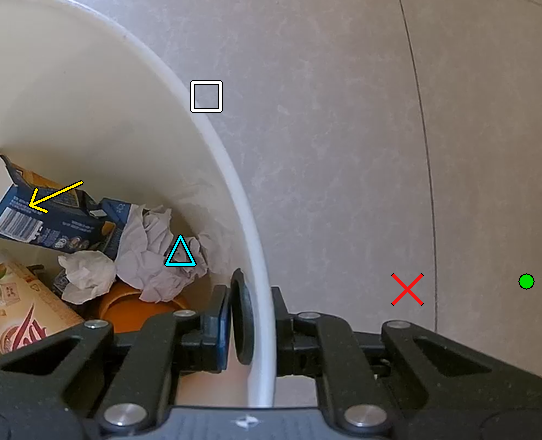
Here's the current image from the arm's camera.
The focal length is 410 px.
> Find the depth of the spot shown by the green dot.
~16.3 inches
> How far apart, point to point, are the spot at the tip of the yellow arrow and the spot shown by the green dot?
~19.8 inches
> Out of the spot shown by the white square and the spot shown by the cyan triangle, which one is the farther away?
The spot shown by the white square
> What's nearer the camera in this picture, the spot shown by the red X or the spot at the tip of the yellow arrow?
The spot at the tip of the yellow arrow
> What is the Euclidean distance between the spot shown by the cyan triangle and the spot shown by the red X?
~9.4 inches
